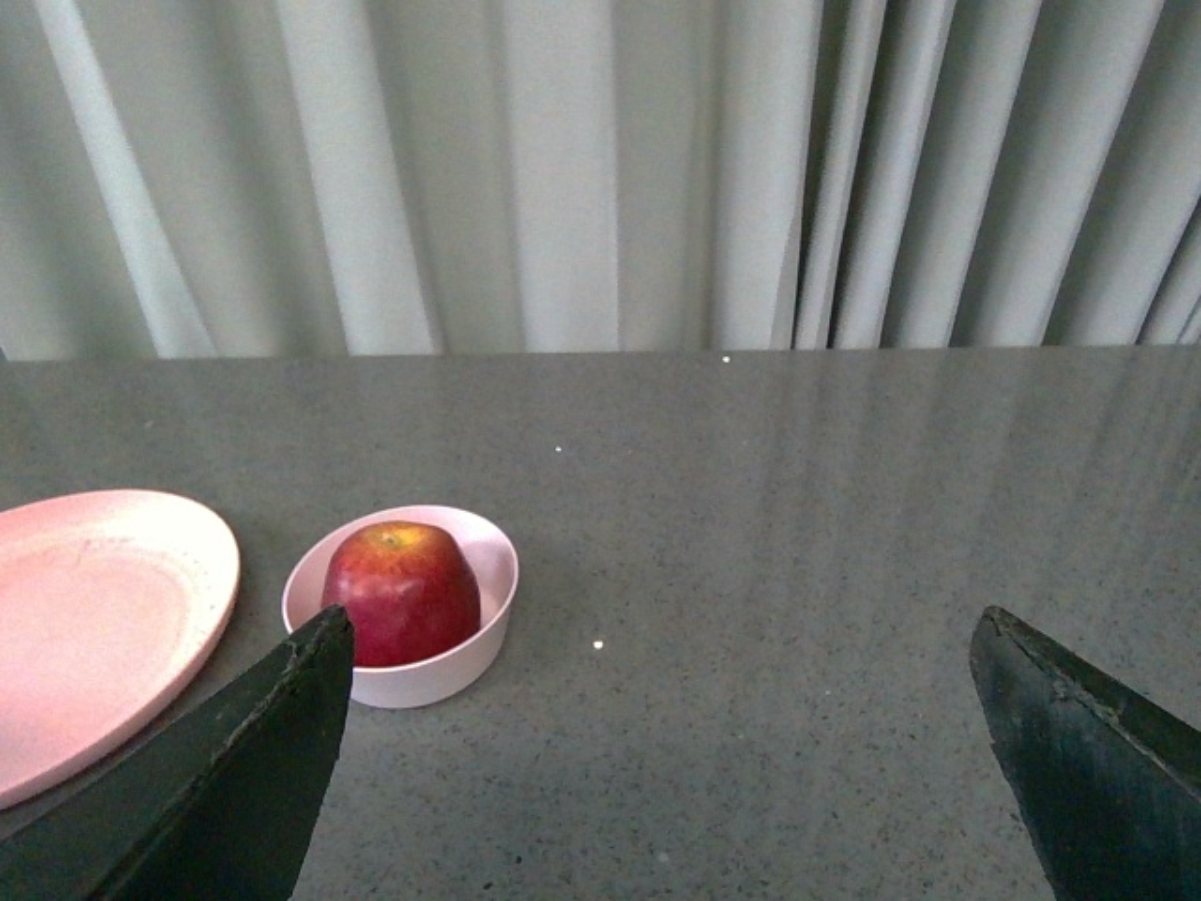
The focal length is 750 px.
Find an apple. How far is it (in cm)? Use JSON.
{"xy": [402, 580], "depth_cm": 34.9}
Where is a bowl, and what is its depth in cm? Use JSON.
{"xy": [419, 684], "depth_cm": 35.4}
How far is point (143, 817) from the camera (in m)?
0.063
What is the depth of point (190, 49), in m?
0.594
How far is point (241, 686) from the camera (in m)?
0.081
